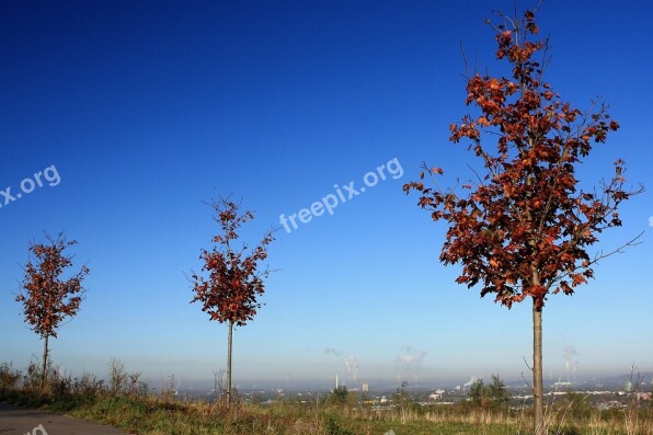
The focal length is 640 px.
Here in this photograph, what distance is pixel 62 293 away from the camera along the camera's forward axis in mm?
25315

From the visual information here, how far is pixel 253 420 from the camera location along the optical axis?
574 inches

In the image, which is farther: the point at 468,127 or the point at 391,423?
the point at 391,423

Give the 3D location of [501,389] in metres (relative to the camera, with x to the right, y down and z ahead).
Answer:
(10.13, 9.97, 36.30)

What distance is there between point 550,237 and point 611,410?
20546 millimetres

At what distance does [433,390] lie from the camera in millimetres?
46561

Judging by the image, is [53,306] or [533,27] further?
[53,306]

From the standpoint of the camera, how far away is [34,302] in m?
25.0

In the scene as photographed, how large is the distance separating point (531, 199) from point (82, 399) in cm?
1488

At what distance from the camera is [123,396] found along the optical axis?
718 inches

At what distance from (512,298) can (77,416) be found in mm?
12117

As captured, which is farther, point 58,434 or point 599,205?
point 58,434

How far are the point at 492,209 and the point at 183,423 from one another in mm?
8127

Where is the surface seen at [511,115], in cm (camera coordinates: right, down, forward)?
(275, -152, 941)

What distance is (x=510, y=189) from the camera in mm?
8897

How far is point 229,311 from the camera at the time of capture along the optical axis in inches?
724

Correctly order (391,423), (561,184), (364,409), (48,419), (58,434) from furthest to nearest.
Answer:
(364,409)
(391,423)
(48,419)
(58,434)
(561,184)

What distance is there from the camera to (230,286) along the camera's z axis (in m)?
18.7

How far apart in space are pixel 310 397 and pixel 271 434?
12950mm

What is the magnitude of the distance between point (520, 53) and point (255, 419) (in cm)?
994

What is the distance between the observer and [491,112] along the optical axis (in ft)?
30.9

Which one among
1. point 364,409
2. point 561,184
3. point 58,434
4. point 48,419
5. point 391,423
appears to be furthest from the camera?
point 364,409

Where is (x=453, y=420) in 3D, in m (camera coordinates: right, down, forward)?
(4.17, 6.67, 20.71)
